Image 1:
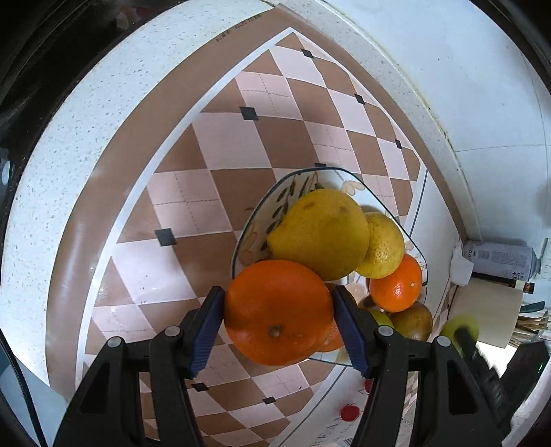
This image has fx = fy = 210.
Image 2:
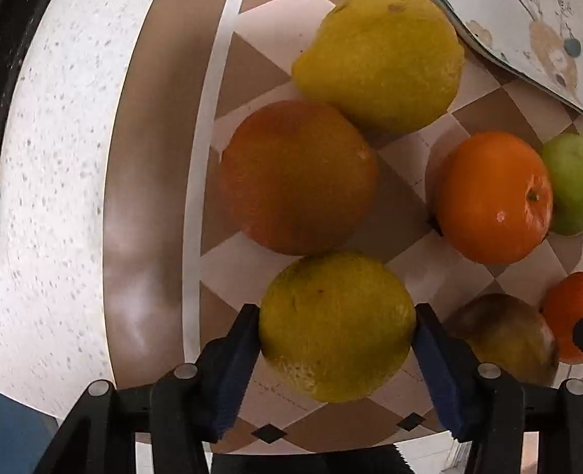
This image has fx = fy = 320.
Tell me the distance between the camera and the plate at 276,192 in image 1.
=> Roughly 142 millimetres.
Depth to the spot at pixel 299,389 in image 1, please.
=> Roughly 201 millimetres.
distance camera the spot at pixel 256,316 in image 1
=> 93 millimetres from the camera.
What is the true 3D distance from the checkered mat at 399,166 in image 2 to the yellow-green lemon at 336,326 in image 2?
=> Straight line: 86 millimetres.
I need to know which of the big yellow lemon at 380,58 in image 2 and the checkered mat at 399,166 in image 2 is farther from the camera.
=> The checkered mat is the farther one.
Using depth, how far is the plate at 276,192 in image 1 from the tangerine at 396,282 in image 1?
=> The distance is about 139 millimetres.
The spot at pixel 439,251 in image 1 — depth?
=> The spot at pixel 439,251 in image 1 sits about 304 millimetres away.
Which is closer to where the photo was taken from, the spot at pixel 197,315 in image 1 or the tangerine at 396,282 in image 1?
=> The closer one is the spot at pixel 197,315 in image 1.
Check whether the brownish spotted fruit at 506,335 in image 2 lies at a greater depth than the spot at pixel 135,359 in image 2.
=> No
